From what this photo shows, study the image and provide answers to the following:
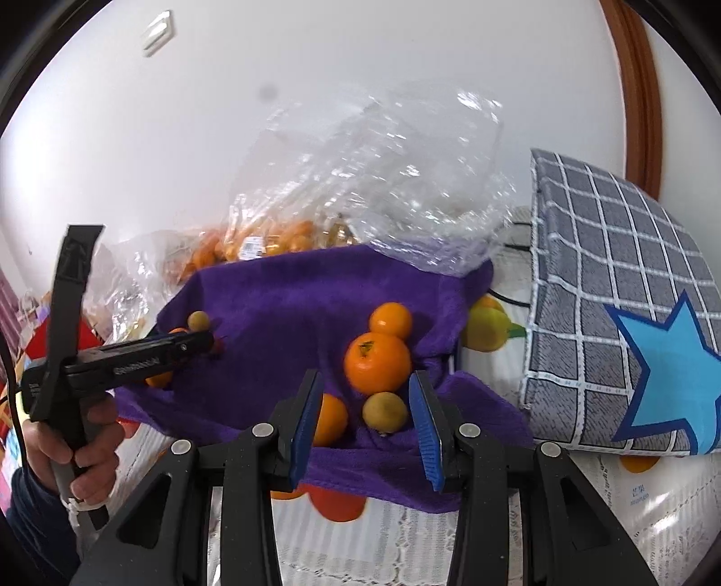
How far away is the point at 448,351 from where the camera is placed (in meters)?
0.169

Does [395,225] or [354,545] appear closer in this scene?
[354,545]

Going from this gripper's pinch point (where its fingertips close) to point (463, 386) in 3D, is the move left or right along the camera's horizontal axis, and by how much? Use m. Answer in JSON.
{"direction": "right", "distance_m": 0.050}

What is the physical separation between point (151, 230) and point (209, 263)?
12.23 inches

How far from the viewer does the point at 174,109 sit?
1.082 ft

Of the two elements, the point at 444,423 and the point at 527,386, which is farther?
the point at 527,386

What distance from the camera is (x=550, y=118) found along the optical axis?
0.907 ft

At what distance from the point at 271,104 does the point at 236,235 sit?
224mm

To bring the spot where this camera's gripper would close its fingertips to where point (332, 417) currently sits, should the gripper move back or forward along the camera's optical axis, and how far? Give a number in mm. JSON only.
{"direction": "forward", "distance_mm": 20}

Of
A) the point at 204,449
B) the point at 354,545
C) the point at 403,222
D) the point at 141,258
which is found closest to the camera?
the point at 204,449

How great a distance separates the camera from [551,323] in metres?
0.167

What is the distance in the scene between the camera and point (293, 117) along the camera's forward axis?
34.9cm

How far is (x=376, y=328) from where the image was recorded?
201mm

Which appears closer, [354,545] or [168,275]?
[354,545]

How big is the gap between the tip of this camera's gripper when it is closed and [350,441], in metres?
0.054

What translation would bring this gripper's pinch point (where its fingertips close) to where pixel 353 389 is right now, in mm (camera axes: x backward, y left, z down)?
(-56, 9, 20)

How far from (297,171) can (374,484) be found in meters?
0.388

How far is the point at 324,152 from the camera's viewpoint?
34.0 cm

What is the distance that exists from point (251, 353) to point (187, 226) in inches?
17.65

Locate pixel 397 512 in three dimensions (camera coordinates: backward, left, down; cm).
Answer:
(-12.2, -1.8, 11.4)

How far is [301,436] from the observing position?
0.076m

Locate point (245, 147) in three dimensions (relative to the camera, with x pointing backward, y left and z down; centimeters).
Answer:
(-38.6, 20.6, -27.2)

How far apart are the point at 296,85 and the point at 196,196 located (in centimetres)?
29.8

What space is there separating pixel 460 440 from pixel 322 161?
0.374 metres

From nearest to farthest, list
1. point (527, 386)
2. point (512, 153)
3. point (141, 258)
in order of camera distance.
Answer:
point (527, 386) → point (141, 258) → point (512, 153)

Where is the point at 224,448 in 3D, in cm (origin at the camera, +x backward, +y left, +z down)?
(-7.2, 4.5, 4.5)

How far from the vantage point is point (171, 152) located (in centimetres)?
38.9
